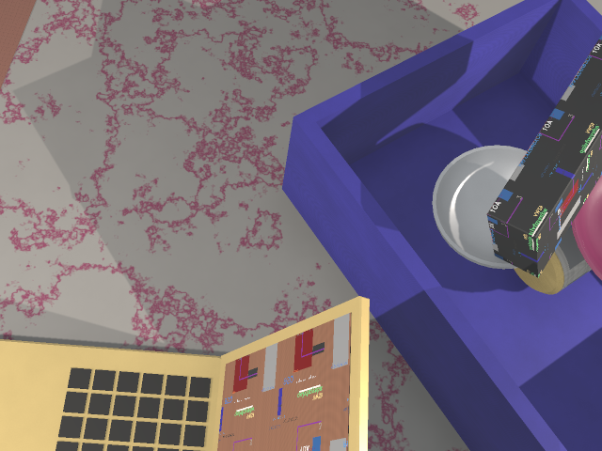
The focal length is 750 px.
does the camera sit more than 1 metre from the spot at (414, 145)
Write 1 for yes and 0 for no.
0
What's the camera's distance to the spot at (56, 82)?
It's roughly 0.726 metres from the lens.
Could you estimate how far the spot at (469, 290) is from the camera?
It's roughly 0.670 metres from the lens.
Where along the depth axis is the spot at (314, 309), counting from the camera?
The camera is 0.651 metres from the spot at (314, 309).
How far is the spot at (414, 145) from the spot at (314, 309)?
About 0.198 metres, straight-line.
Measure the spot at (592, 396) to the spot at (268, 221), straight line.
About 0.319 metres, straight-line.
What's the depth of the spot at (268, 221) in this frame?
Roughly 0.684 metres from the viewpoint.
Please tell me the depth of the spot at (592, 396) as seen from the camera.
Roughly 0.639 metres from the viewpoint.
